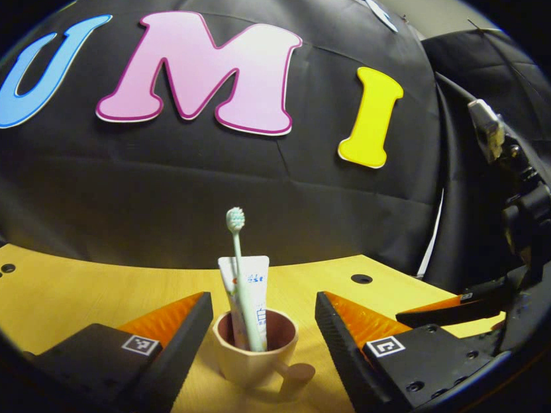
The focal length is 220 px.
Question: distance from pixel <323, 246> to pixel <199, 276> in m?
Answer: It comes to 0.314 m.

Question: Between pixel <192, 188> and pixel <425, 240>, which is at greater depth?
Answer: Pixel <425, 240> is further away.

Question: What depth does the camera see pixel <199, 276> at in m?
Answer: It's 0.404 m away.

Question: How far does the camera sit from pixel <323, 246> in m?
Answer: About 0.529 m from the camera.

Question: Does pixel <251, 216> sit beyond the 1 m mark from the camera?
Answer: No.

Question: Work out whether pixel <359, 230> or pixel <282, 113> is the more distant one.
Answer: Farther: pixel <359, 230>

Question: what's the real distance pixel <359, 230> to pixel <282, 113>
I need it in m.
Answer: About 0.405 m, straight-line.

